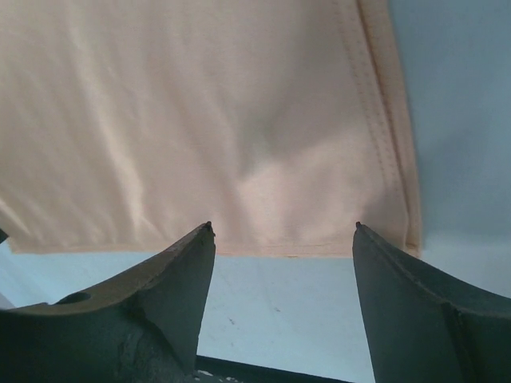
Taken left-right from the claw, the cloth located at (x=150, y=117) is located 7 cm to the left.
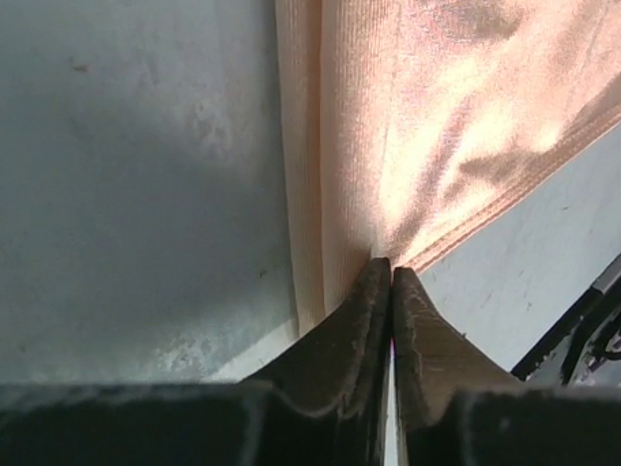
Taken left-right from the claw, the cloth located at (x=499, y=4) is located 3 cm to the right.
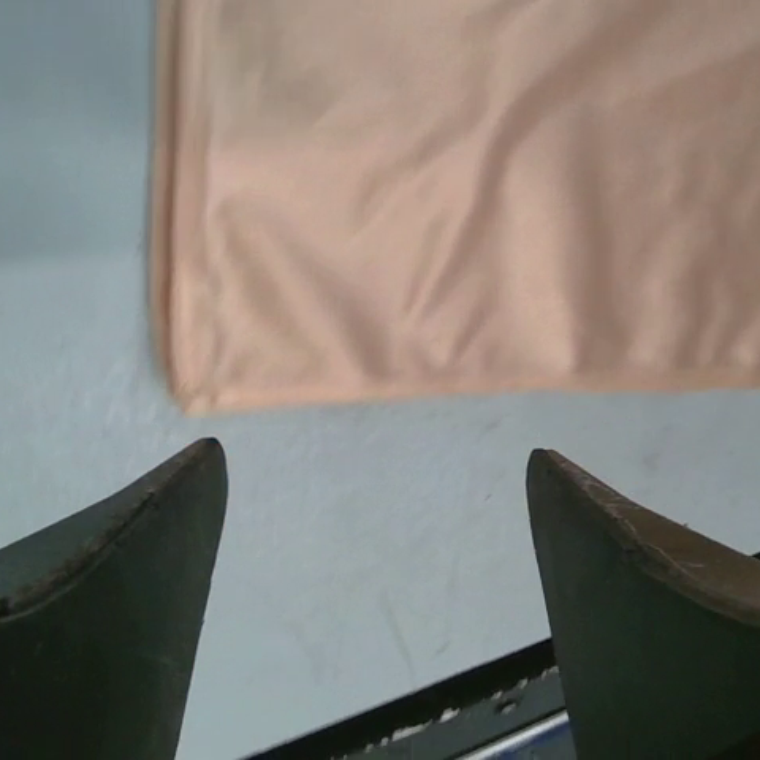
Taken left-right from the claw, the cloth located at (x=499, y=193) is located 4 cm to the right.
